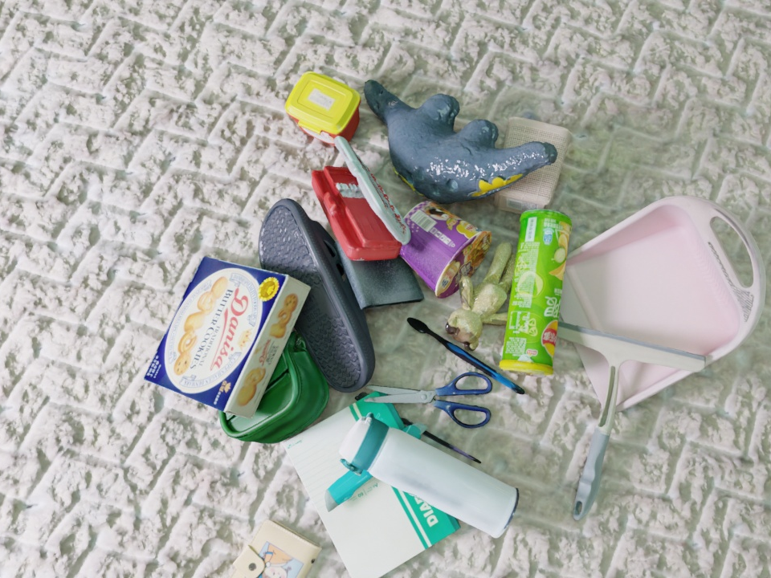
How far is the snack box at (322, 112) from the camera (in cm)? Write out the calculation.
Edge pixels: (290, 91), (358, 123)
Real size parallel to the image plane ≈ 10.6 cm
Apparent size = √((358 - 290)² + (123 - 91)²) = 75 px
Focal length ≈ 740 px
Distance from the camera = focal length × real size / apparent size = 740 × 10.6 / 75 = 104.6 cm
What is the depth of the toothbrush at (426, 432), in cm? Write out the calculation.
Edge pixels: (357, 395), (480, 461)
Real size parallel to the image plane ≈ 18.5 cm
Apparent size = √((480 - 357)² + (461 - 395)²) = 140 px
Distance from the camera = focal length × real size / apparent size = 740 × 18.5 / 140 = 97.8 cm
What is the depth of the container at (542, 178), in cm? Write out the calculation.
Edge pixels: (539, 121), (519, 213)
Real size parallel to the image plane ≈ 13.3 cm
Apparent size = √((539 - 519)² + (213 - 121)²) = 94 px
Distance from the camera = focal length × real size / apparent size = 740 × 13.3 / 94 = 104.7 cm
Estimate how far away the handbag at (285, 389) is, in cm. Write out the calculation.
Edge pixels: (305, 345), (224, 433)
Real size parallel to the image plane ≈ 15.2 cm
Apparent size = √((305 - 224)² + (433 - 345)²) = 120 px
Distance from the camera = focal length × real size / apparent size = 740 × 15.2 / 120 = 93.7 cm
